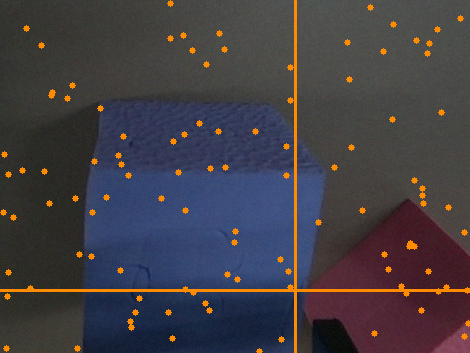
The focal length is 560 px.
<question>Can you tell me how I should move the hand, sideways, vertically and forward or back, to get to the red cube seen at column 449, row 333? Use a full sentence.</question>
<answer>From the current fingertip position, the red cube seen at column 449, row 333 is reached by moving 8.7 centimeters right, 0.1 centimeters down and 0.4 centimeters back.</answer>
